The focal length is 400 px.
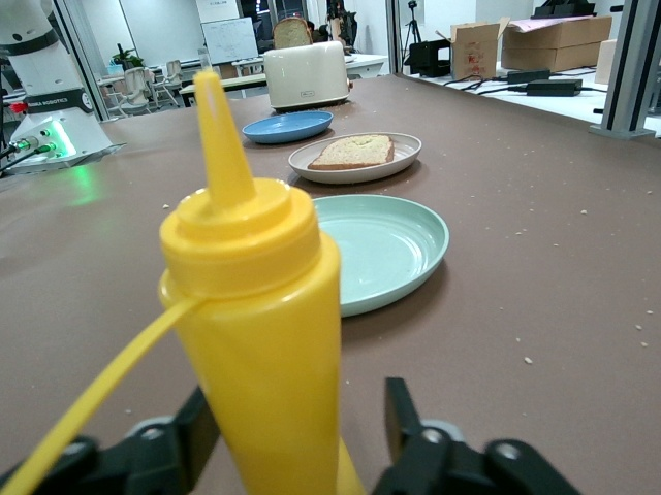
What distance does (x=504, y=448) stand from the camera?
10.3 cm

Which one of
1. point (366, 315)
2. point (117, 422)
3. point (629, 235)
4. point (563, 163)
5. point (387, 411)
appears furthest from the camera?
point (563, 163)

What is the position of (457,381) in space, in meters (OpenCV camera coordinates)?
(0.071, 0.076, 0.229)

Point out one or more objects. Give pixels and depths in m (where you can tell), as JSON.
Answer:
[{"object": "metal post", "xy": [632, 62], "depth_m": 0.534}, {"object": "white desk", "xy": [539, 102], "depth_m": 0.872}, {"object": "whiteboard", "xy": [229, 39]}]

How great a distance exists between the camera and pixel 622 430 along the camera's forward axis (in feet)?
0.624

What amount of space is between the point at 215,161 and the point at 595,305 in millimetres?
278

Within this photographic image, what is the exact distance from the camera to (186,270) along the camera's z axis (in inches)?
3.58

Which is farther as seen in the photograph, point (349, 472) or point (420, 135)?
point (420, 135)

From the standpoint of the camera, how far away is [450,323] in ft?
0.894

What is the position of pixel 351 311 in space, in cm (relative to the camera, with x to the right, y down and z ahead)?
(1.3, 4.3, 27.1)

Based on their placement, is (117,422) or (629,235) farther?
(629,235)

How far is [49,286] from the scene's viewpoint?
397 mm

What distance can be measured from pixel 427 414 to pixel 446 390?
2.0cm

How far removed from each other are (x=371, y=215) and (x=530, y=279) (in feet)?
0.562

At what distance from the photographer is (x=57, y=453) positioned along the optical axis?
0.084 metres

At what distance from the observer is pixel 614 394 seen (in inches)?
8.18

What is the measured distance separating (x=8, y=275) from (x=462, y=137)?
664mm

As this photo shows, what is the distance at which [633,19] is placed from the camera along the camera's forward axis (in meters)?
0.517
